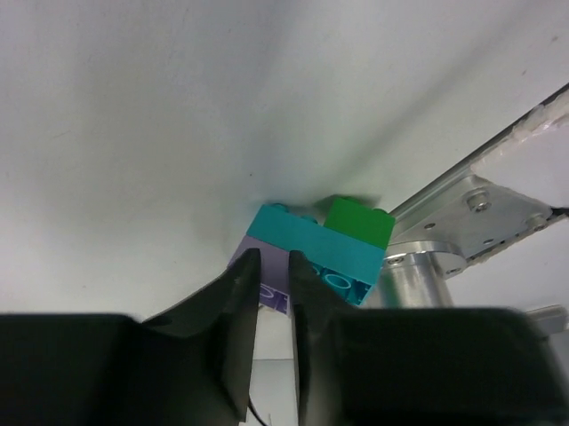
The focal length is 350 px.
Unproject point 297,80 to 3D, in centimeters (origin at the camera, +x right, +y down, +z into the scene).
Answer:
(0.4, -4.7, 11.8)

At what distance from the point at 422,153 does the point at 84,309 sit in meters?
0.271

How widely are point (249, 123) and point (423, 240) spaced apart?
0.440ft

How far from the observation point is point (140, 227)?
0.601 ft

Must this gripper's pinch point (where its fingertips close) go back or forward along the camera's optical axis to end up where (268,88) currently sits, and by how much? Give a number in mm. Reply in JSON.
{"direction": "back", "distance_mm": 30}

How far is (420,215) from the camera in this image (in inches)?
7.48

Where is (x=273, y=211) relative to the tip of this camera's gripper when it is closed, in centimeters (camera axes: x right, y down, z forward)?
(-0.1, -1.9, 1.5)

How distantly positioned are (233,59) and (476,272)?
0.932 feet

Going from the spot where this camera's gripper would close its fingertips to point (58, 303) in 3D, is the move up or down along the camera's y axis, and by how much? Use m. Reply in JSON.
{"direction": "down", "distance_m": 0.047}

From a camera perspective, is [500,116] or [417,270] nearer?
[500,116]

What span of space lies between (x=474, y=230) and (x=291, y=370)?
18.03 inches

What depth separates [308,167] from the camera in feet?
0.520

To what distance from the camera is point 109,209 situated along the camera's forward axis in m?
0.166

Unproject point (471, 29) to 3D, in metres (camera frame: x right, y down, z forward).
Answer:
(0.059, -0.060, 0.110)

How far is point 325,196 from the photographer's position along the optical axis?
0.180m

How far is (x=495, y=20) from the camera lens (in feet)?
0.355

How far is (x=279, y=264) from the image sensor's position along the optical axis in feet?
0.495

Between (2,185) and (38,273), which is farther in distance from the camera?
(38,273)

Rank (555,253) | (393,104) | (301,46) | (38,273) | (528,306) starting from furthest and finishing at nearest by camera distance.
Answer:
(528,306)
(555,253)
(38,273)
(393,104)
(301,46)

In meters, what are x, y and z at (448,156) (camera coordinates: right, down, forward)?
(0.077, -0.029, 0.164)

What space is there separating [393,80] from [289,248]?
0.079 meters

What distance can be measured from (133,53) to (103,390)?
10.0 cm

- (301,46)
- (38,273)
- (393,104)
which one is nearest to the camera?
(301,46)

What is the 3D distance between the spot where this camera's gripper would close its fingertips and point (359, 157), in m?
0.059

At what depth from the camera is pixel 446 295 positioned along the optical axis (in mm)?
222

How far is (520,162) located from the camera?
0.525 feet

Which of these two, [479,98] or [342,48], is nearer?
[342,48]
